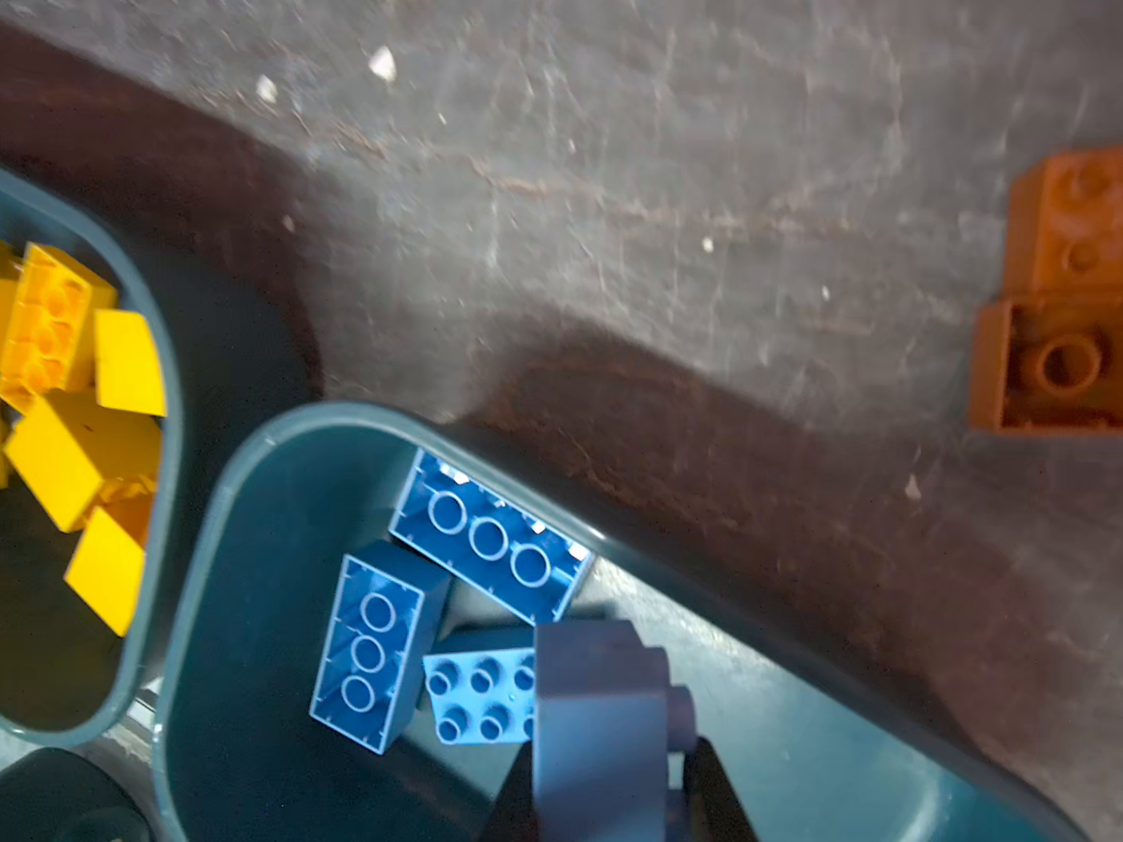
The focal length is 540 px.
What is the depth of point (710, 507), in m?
0.181
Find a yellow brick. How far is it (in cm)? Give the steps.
Position in the image: (82, 452)
Edges: (56, 392), (112, 500)
Apparent span = √((112 − 56)² + (500 − 392)²) = 122 px
True span ≈ 4.2 cm
Depth = focal length × true span ÷ apparent span = 540 × 4.2 ÷ 122 = 18.6 cm
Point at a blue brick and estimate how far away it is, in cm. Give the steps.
Position in the image: (498, 549)
Edges: (404, 492), (572, 594)
Apparent span = √((572 − 404)² + (594 − 492)²) = 197 px
True span ≈ 6.4 cm
Depth = focal length × true span ÷ apparent span = 540 × 6.4 ÷ 197 = 17.5 cm
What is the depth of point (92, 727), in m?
0.169
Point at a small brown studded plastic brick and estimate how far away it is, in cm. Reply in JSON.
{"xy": [1102, 208], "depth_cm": 12.8}
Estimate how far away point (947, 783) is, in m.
0.172
